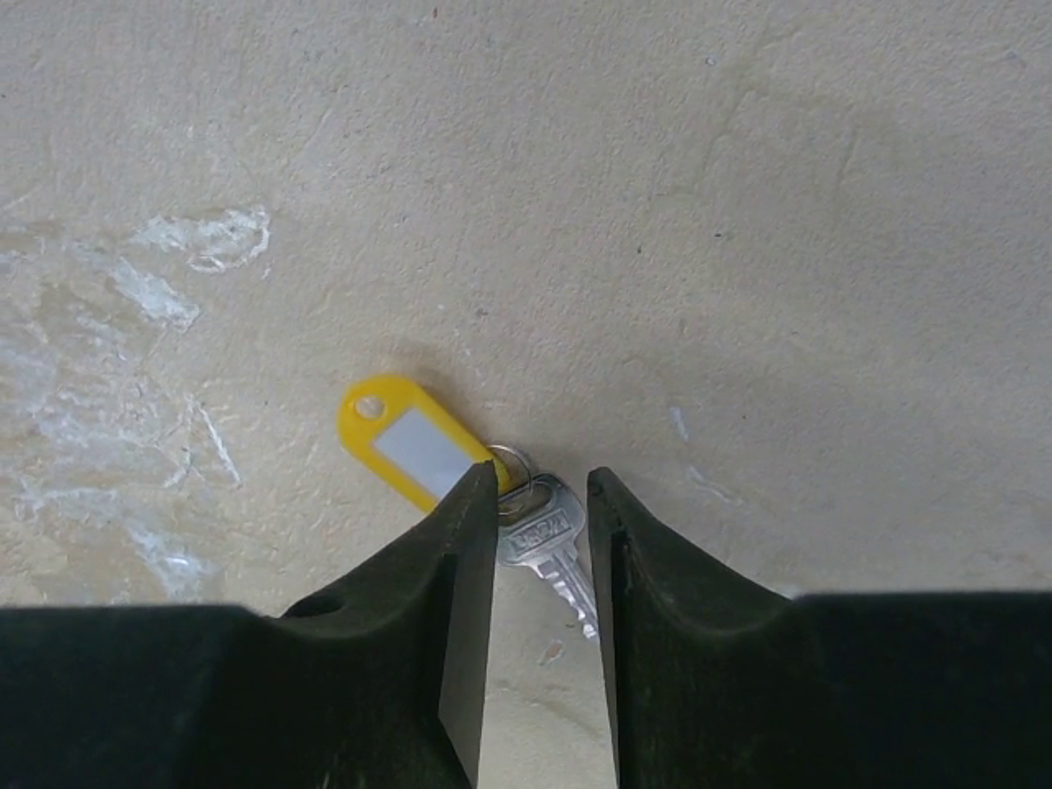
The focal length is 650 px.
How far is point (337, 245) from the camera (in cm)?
14.6
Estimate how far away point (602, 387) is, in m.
0.154
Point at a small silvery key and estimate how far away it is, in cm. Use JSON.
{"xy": [543, 518], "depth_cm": 16.1}
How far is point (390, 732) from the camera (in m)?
0.063
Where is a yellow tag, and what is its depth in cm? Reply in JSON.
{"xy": [392, 426], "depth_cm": 14.8}
